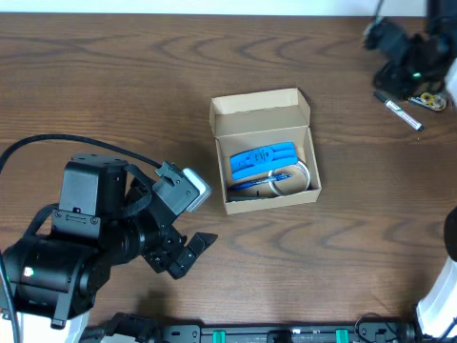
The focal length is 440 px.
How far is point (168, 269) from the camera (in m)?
0.571
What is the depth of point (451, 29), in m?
0.567
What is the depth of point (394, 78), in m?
0.729
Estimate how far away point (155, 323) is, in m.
0.708
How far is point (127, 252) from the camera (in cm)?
49.8
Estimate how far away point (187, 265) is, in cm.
55.5
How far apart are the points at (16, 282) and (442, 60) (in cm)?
55.3
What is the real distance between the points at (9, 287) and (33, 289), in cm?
2.2
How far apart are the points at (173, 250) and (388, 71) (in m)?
0.453
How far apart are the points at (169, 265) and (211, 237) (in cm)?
6.8
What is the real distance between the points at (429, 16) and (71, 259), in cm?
57.8
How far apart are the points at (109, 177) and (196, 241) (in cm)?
15.0
